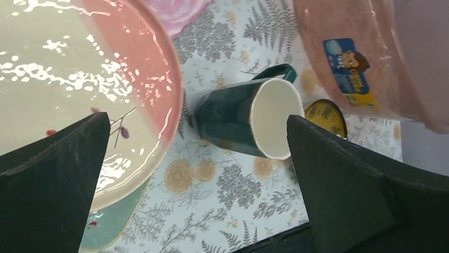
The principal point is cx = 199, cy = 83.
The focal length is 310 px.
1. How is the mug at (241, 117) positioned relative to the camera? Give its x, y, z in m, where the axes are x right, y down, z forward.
(0.040, 0.033, 0.298)
